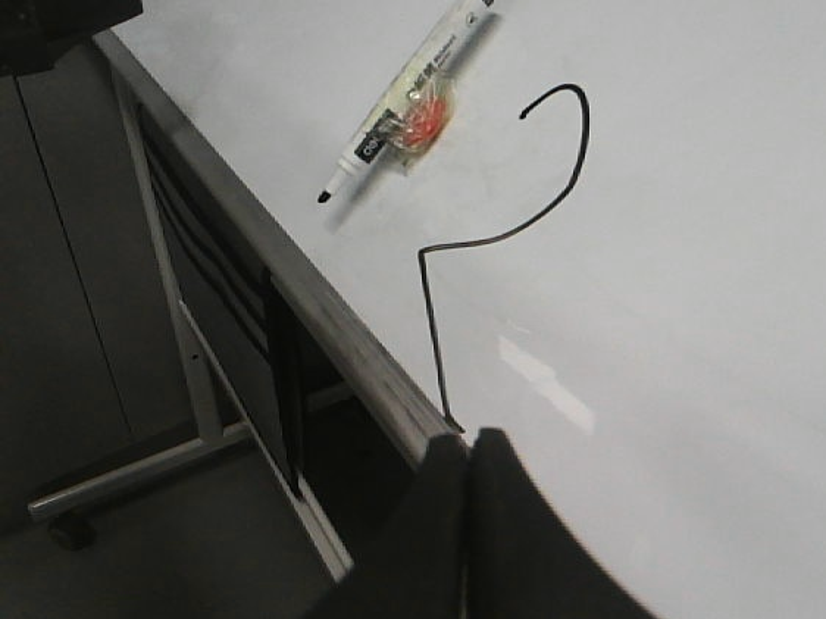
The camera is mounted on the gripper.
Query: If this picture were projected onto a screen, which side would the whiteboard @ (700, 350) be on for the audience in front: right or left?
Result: right
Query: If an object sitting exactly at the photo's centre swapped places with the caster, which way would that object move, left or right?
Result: left
